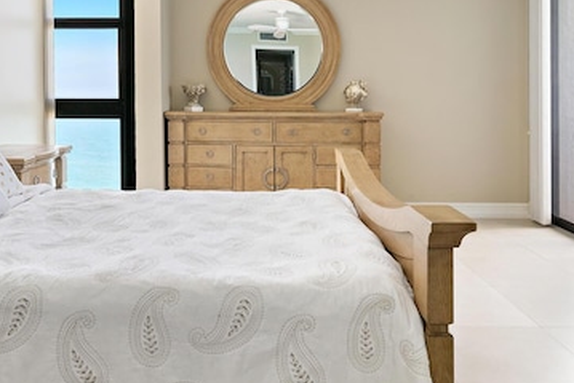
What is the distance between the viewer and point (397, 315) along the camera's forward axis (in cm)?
163

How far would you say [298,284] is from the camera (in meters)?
1.64

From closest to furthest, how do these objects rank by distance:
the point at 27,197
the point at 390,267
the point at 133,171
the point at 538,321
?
the point at 390,267, the point at 27,197, the point at 538,321, the point at 133,171

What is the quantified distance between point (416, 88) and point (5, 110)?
11.8 feet

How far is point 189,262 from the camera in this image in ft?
6.01

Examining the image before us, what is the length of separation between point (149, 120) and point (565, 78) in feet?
11.3

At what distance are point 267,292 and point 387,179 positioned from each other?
4.67 m

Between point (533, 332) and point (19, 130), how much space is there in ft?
11.9

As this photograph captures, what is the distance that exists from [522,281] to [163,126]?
2.93 m

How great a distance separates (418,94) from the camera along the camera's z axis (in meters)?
6.06

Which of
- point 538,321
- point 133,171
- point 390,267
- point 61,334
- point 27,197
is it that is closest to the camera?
point 61,334

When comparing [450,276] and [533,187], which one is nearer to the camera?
[450,276]

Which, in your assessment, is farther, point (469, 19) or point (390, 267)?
point (469, 19)

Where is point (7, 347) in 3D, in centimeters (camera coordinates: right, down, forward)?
(-67, 37, 152)

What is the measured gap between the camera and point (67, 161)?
549 centimetres

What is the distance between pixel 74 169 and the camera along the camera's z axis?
553 centimetres

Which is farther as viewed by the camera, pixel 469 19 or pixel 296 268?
pixel 469 19

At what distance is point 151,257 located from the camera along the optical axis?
6.03 feet

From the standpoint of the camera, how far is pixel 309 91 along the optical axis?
19.3 ft

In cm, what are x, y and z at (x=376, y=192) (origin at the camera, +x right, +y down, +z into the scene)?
(33, 0, 252)

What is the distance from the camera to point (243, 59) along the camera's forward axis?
5814mm

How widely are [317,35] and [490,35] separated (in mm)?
1584

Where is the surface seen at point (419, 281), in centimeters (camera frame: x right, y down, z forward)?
(34, 23, 176)
